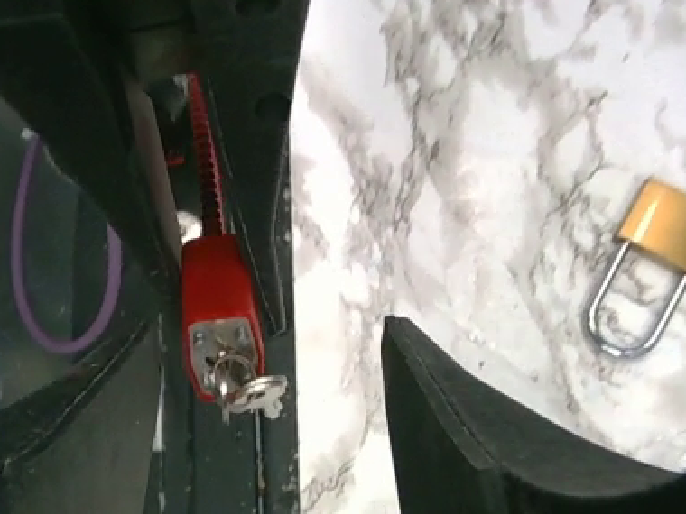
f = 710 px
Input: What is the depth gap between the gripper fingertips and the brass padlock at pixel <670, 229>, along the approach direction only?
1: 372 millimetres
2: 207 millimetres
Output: 2
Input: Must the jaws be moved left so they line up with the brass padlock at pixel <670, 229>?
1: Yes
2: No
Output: 2
